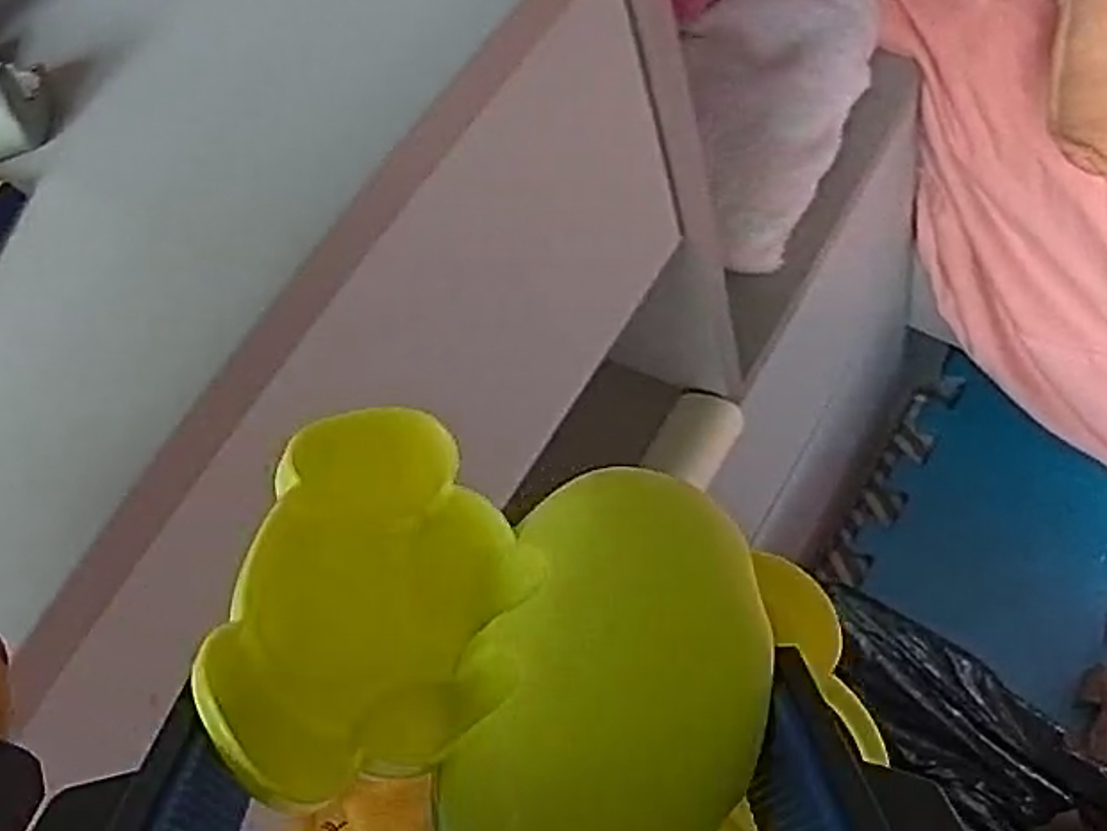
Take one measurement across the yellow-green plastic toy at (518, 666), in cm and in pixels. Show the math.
Real size ≈ 5.7 cm
Endpoints: (259, 528), (747, 789)
Size in the image = sqrt((747 - 259)^2 + (789 - 528)^2) = 553 px
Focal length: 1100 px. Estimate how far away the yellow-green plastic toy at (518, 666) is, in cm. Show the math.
Depth = focal length * real size / size in the image = 1100 * 5.7 / 553 = 11.3 cm
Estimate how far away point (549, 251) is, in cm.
36.3
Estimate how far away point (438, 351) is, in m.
0.33
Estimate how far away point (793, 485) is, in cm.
76.2
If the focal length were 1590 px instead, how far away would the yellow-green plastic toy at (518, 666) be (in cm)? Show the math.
Depth = focal length * real size / size in the image = 1590 * 5.7 / 553 = 16.4 cm
